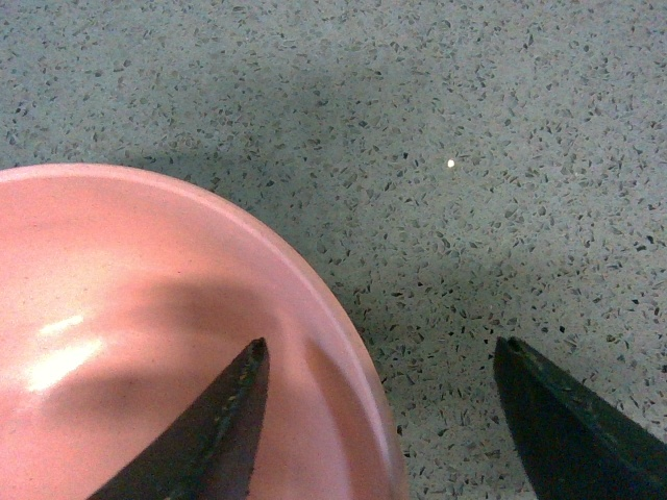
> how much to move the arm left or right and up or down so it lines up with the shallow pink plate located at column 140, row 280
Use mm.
65 mm left, then 2 mm up
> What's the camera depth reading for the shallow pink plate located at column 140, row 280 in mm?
122 mm
